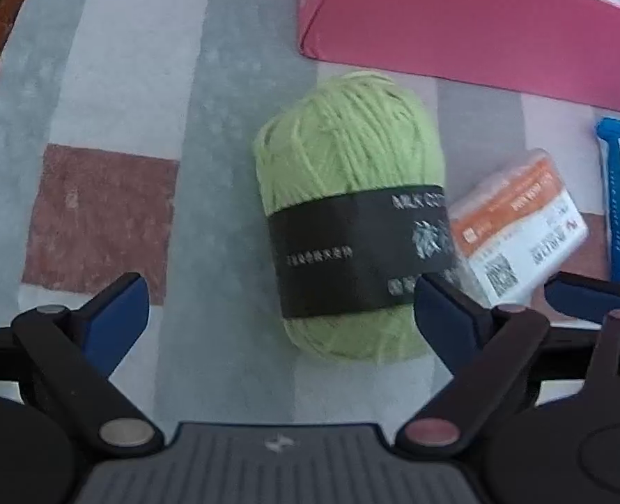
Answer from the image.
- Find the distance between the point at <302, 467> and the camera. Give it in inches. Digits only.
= 2.4
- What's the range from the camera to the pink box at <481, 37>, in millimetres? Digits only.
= 227
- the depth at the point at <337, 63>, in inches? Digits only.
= 10.3
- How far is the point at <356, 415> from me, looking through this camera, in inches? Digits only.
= 9.5
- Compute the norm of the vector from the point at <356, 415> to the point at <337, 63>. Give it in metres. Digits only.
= 0.178
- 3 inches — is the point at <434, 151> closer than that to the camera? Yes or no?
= No.
